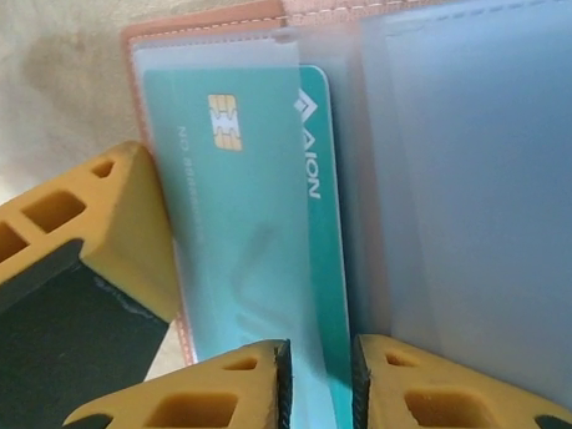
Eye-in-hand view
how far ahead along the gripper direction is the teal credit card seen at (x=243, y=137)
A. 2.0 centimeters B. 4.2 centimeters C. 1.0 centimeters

A

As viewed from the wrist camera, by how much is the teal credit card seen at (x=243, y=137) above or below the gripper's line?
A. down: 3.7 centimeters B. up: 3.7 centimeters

B

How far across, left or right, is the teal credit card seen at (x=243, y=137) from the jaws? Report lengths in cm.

Left: 1.6 centimeters.

